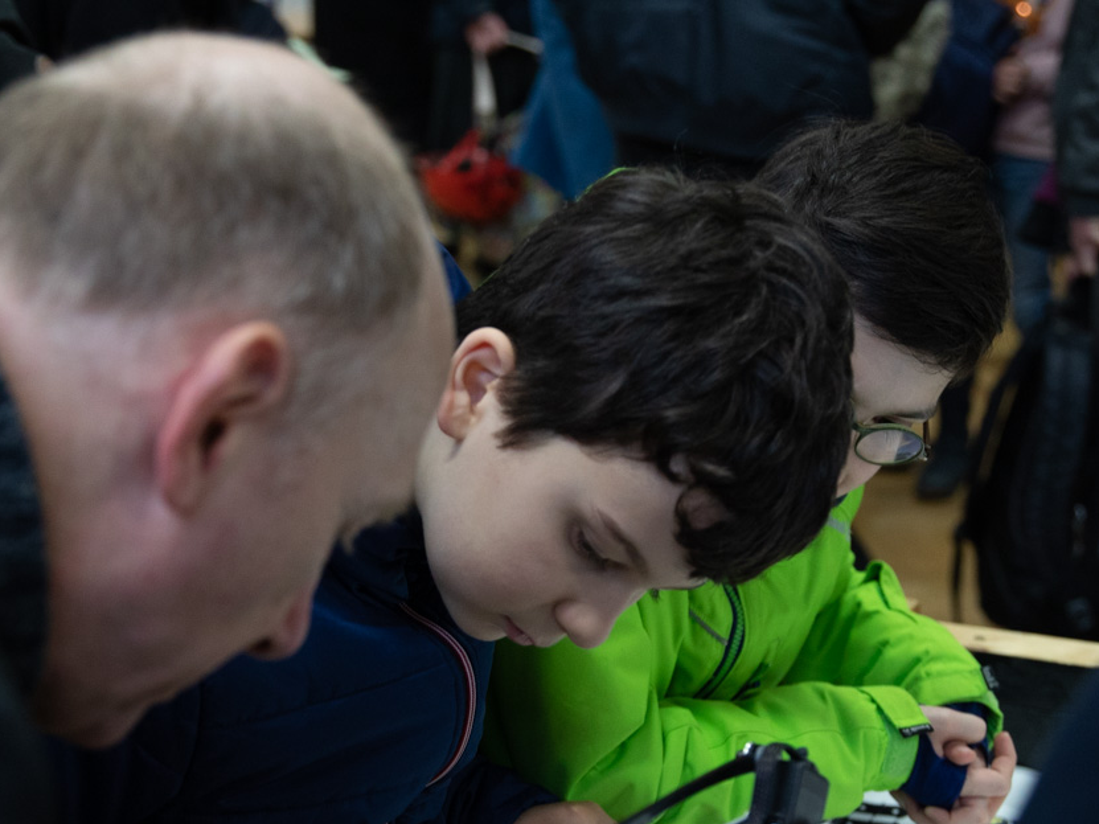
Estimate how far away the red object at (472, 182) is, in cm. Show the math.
Endpoints: (442, 155), (506, 215)
Real size: about 23.6 cm
Size in the image = sqrt((506 - 442)^2 + (215 - 155)^2) = 88 px
Focal length: about 1710 px
Distance = focal length * real size / size in the image = 1710 * 23.6 / 88 = 458.6 cm
